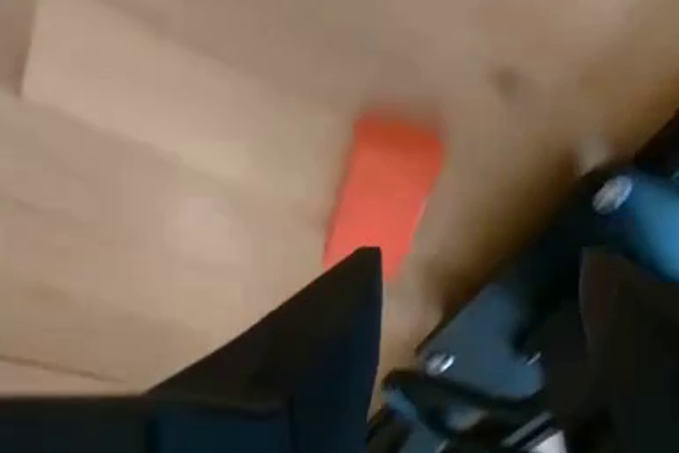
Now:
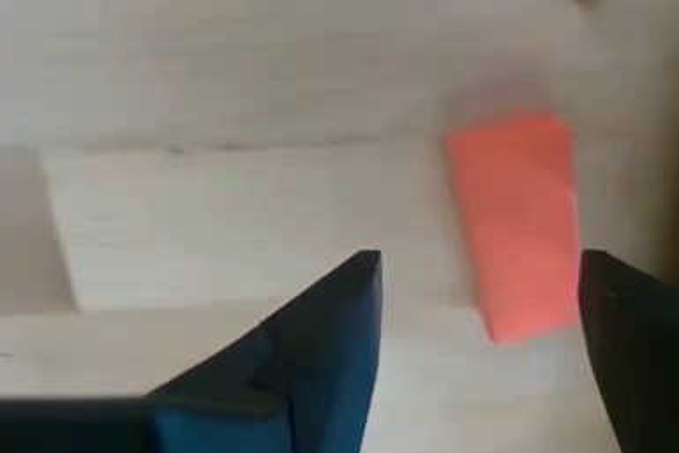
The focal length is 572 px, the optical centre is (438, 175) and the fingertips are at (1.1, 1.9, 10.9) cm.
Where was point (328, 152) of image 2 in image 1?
[269, 92]
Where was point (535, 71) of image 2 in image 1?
[444, 109]
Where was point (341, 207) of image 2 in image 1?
[259, 130]
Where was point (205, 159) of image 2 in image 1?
[175, 49]
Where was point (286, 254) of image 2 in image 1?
[205, 139]
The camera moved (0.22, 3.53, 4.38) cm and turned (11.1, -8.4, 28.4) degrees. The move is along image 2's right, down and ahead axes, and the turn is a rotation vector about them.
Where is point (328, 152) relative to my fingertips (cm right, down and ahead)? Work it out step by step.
Same point in image 1: (269, 92)
Lens distortion: small
Without the rotation = (269, 92) rotated by (-11.1, 8.4, -28.4) degrees = (362, 268)
Shift in y = 268 - 152 = 116 px
Pixels from centre = 268 - 175 = 93 px
Depth = (focal length * move down - pixels from centre * move ahead) / shift = (572 * 3.53 - 93 * 4.38) / 116 = (2019.16 - 407.34) / 116 = 1611.82 / 116 = 13.9 cm
Right of the camera = (x - centre x) * depth / focal length = (328 - 438) * 13.9 / 572 = -2.7 cm
Down from the camera = (y - centre y) * depth / focal length = (152 - 175) * 13.9 / 572 = -0.6 cm
Offset = (right, down, depth) - fingertips = (-2.7, -0.6, 13.9) - (1.1, 1.9, 10.9) = (-3.8, -2.5, 3.0) cm
Is that point where the fingertips would close? no
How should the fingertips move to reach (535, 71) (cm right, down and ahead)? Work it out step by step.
Same point in image 1: (444, 109)
Lens distortion: small
Without the rotation = (444, 109) rotated by (-11.1, 8.4, -28.4) degrees = (520, 200)
Shift in y = 200 - 71 = 129 px
Pixels from centre = 200 - 175 = 25 px
Depth = (focal length * move down - pixels from centre * move ahead) / shift = (572 * 3.53 - 25 * 4.38) / 129 = (2019.16 - 109.5) / 129 = 1909.66 / 129 = 14.8 cm
Right of the camera = (x - centre x) * depth / focal length = (535 - 438) * 14.8 / 572 = 2.5 cm
Down from the camera = (y - centre y) * depth / focal length = (71 - 175) * 14.8 / 572 = -2.7 cm
Offset = (right, down, depth) - fingertips = (2.5, -2.7, 14.8) - (1.1, 1.9, 10.9) = (1.4, -4.6, 3.9) cm
Is that point where the fingertips would close? no
